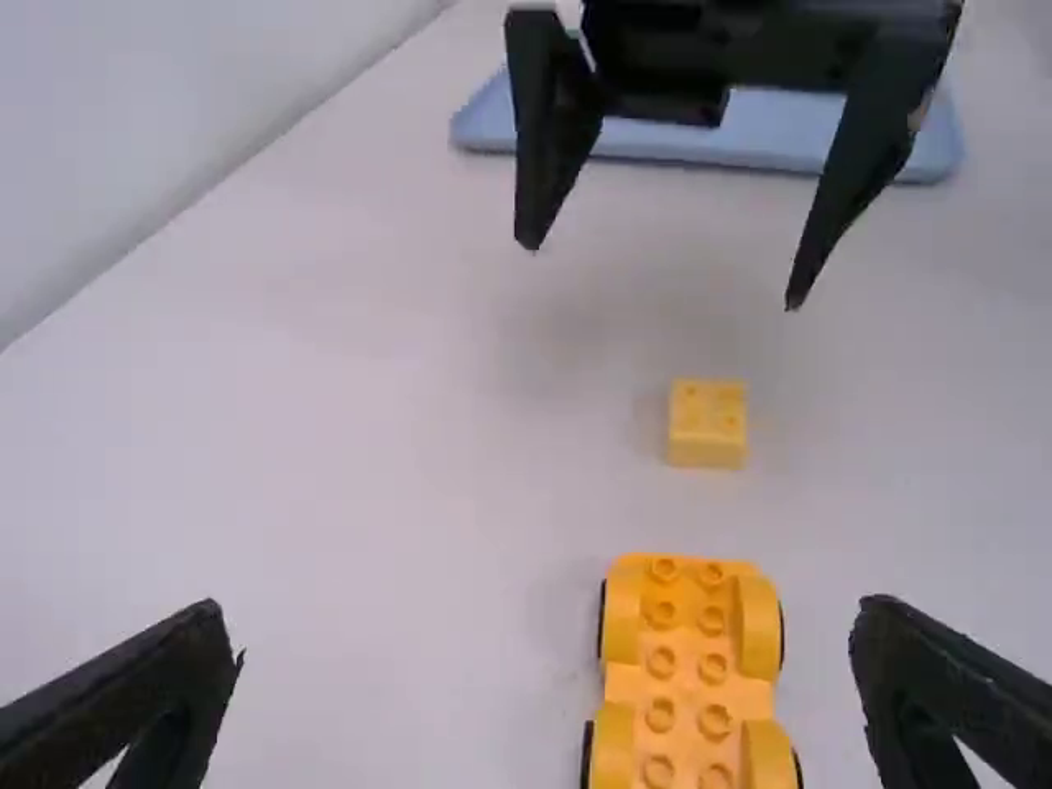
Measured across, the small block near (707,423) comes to 3.3 centimetres.
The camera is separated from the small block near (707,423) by 27.4 centimetres.
